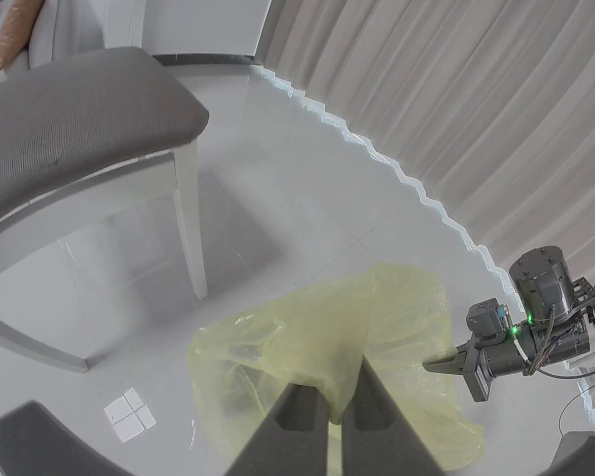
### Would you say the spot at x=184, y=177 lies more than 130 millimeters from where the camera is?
Yep

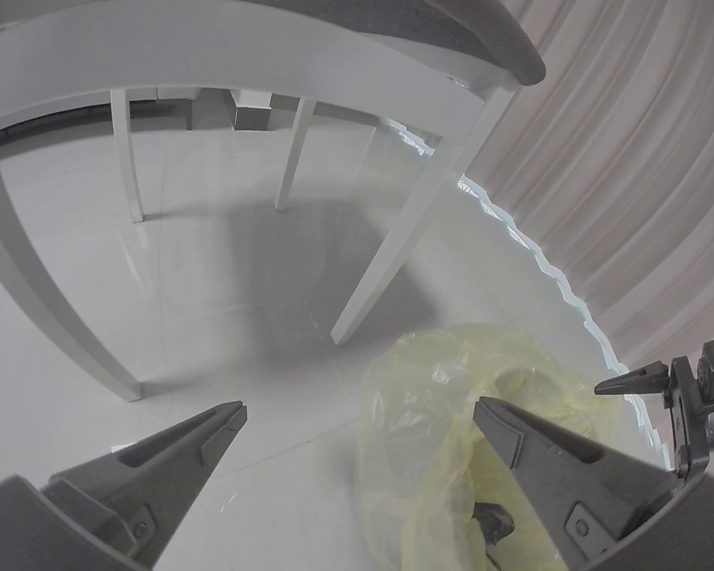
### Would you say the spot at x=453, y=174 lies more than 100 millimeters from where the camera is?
Yep

